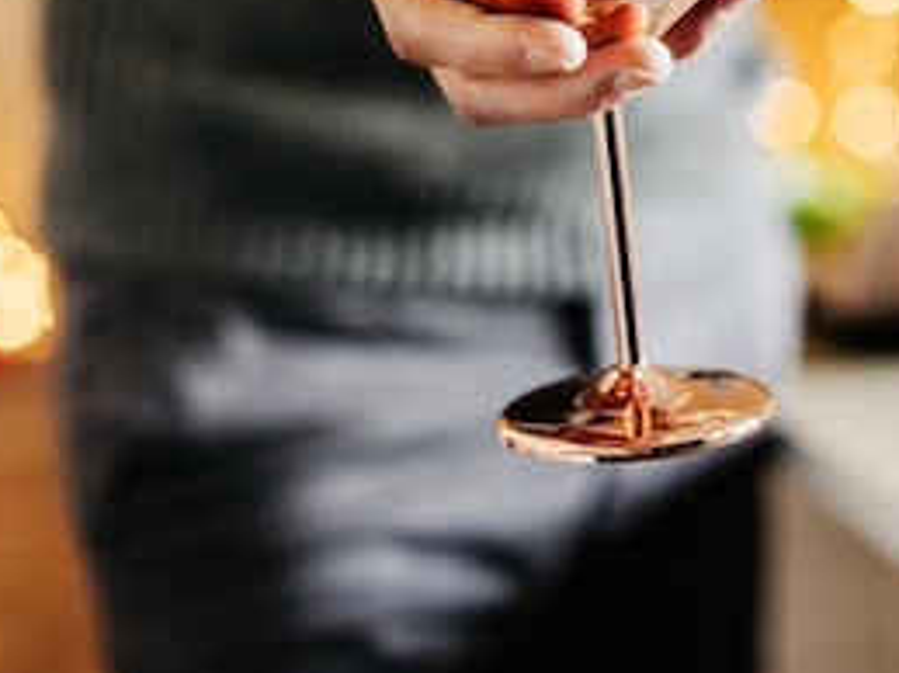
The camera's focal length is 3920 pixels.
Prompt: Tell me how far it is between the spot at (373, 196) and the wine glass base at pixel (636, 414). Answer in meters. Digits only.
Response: 0.43

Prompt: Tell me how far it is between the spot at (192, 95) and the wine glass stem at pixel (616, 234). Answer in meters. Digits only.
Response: 0.41

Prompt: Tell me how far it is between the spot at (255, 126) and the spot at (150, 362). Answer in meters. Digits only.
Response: 0.10

